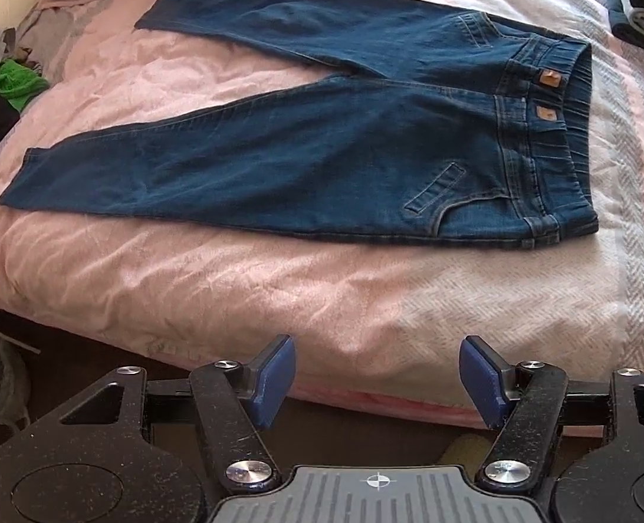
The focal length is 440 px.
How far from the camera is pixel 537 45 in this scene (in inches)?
21.98

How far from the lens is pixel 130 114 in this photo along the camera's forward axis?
0.703 m

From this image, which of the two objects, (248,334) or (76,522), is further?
(248,334)

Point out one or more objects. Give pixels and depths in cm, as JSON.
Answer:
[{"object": "pink bedspread", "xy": [320, 298], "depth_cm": 48.0}]

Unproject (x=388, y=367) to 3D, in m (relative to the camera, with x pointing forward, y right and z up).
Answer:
(0.449, 0.068, -0.112)

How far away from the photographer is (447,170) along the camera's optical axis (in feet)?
1.644

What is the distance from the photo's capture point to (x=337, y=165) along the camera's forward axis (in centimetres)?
53.8

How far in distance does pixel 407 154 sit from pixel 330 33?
0.332 m

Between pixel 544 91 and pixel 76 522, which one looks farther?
pixel 544 91

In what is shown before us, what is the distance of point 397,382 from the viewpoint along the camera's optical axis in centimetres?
45.3

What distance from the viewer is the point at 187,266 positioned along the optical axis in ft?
1.711

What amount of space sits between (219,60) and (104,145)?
0.257m

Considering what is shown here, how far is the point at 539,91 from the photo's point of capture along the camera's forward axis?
511 millimetres

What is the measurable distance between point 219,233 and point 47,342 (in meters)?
1.006

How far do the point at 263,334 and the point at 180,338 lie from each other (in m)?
0.122

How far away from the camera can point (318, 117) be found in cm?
57.7

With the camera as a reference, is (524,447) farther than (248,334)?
No

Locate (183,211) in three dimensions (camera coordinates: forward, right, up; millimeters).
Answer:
(542, -178, 61)
